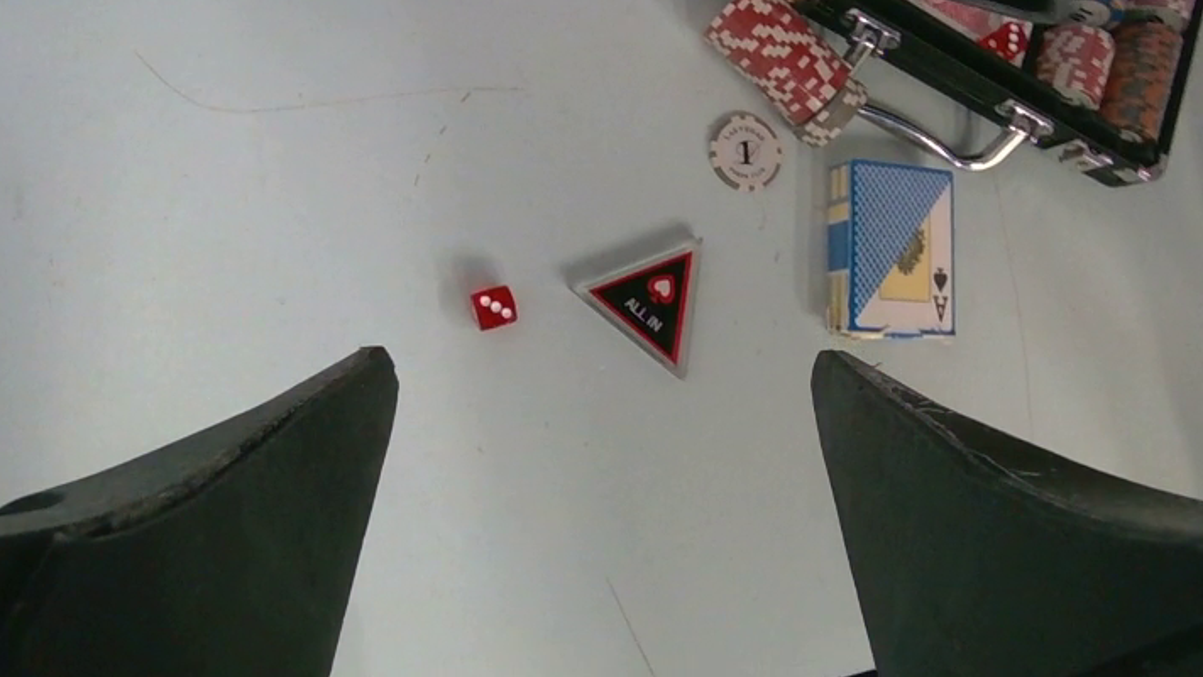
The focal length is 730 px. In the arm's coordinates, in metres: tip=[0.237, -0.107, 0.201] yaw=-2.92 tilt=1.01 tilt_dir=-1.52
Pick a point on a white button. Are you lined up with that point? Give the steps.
White button: at (747, 151)
Spot straight below the gripper: (492, 360)
Offset right in the picture ≈ 0.130 m
Offset up in the picture ≈ 0.107 m
Picture right, in the arm's axes = (cos(yaw), sin(yaw)) = (cos(-2.92), sin(-2.92)) = (-0.976, -0.220)
Picture up, in the arm's axes = (-sin(yaw), cos(yaw)) = (0.220, -0.976)
Move = offset right × picture right + offset up × picture up = 0.130 × (-0.976, -0.220) + 0.107 × (0.220, -0.976) = (-0.103, -0.133) m
New position = tip + move = (0.237, -0.107) + (-0.103, -0.133) = (0.134, -0.240) m
Length of the move = √((-0.103)² + (-0.133)²) = 0.168 m
Lined up (within 0.02 m)? 0.168 ≥ 0.02, so no
